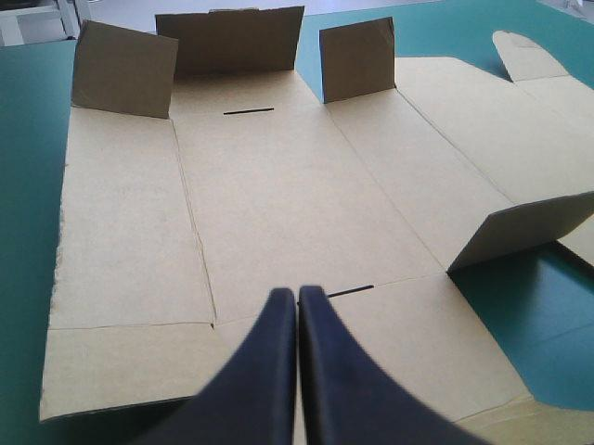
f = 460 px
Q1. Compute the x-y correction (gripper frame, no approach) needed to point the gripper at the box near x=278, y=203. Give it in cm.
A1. 1.2 centimeters left, then 7.8 centimeters down.

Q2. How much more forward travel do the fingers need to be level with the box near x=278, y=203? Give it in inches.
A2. 11.3 inches.

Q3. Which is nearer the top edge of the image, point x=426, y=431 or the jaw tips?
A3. The jaw tips.

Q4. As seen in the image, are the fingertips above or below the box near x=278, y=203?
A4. Below.

